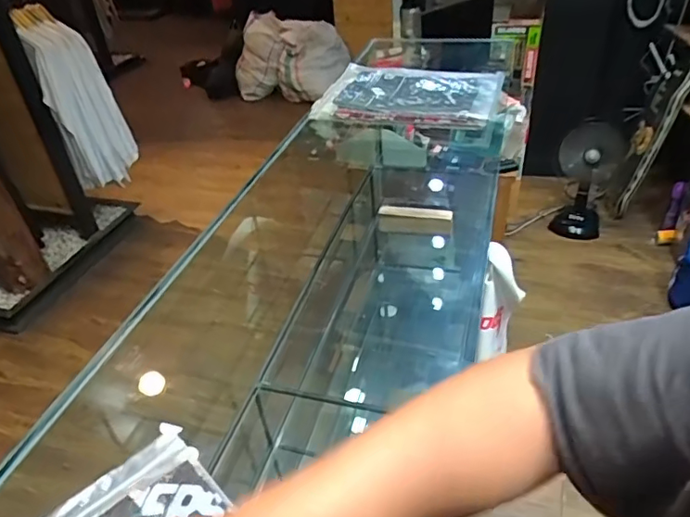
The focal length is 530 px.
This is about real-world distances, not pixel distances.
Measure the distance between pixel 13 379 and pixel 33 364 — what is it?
9.6 cm

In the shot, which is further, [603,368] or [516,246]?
[516,246]

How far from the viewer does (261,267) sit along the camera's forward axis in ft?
8.382

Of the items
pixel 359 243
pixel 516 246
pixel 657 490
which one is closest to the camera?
pixel 657 490

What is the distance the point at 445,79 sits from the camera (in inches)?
45.06

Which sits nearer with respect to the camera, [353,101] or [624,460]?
[624,460]

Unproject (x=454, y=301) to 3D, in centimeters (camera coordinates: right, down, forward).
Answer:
(39.2, 15.3, 187.6)

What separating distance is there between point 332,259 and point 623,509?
1.569m

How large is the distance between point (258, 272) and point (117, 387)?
80.7 centimetres

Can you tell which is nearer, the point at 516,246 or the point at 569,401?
the point at 569,401

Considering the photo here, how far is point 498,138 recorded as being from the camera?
173.9cm

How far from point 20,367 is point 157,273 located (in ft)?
2.431

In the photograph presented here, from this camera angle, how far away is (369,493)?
0.347 metres

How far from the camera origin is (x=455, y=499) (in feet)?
1.180

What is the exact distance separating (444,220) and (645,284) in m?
2.248

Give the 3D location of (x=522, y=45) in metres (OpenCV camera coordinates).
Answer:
(0.815, -0.976, 2.412)

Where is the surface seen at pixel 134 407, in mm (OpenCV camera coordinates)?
(-909, 644, 2295)

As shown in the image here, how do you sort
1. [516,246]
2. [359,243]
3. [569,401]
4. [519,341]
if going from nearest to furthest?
1. [569,401]
2. [359,243]
3. [519,341]
4. [516,246]

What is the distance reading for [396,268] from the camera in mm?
1805

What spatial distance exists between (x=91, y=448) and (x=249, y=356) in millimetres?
681

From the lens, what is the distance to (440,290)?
1.855 metres

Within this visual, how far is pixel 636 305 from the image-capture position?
8.164 ft

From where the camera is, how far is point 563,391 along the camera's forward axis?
349mm
